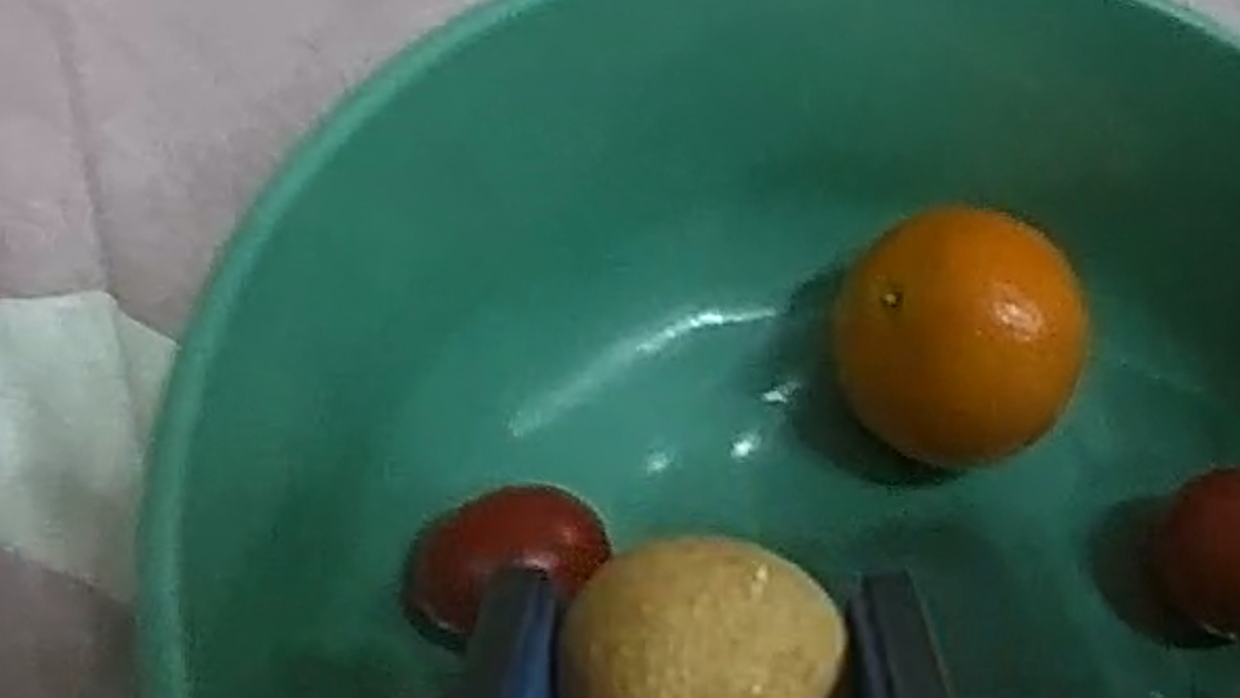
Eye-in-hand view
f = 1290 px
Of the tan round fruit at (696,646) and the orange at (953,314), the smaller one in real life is the tan round fruit.
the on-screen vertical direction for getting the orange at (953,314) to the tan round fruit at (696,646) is down
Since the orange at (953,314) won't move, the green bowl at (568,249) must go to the right in the image to meet it.
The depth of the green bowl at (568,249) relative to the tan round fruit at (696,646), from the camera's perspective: farther.
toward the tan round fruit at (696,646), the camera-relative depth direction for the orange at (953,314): closer
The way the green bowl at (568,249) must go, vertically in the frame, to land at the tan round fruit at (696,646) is down.
